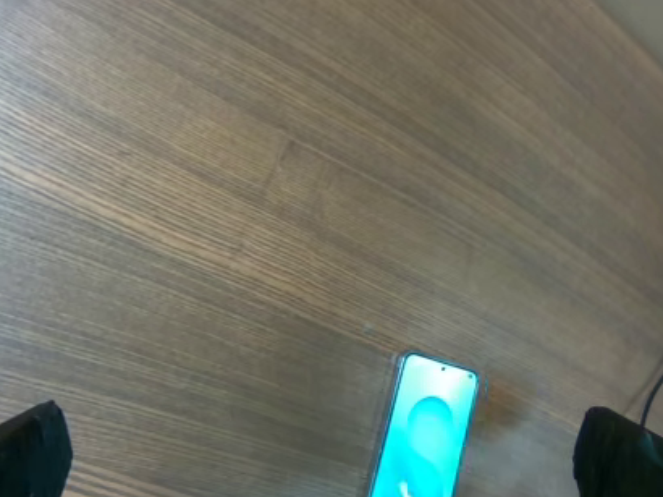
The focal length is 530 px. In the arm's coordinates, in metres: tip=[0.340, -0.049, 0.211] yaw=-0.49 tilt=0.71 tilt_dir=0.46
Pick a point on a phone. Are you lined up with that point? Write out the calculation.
Phone: pixel (411, 494)
Going straight down, the gripper lands at: (149, 342)
Offset right in the image ≈ 0.176 m
Offset up in the image ≈ -0.108 m
Image right, in the arm's axes = (cos(yaw), sin(yaw)) = (cos(-0.49), sin(-0.49)) = (0.882, -0.471)
Image up, in the arm's axes = (-sin(yaw), cos(yaw)) = (0.471, 0.882)
Move = offset right × image right + offset up × image up = 0.176 × (0.882, -0.471) + (-0.108) × (0.471, 0.882) = (0.104, -0.178) m
New position = tip + move = (0.340, -0.049) + (0.104, -0.178) = (0.444, -0.227) m
Length of the move = √(0.104² + (-0.178)²) = 0.206 m
Lined up (within 0.02 m)? 0.206 ≥ 0.02, so no
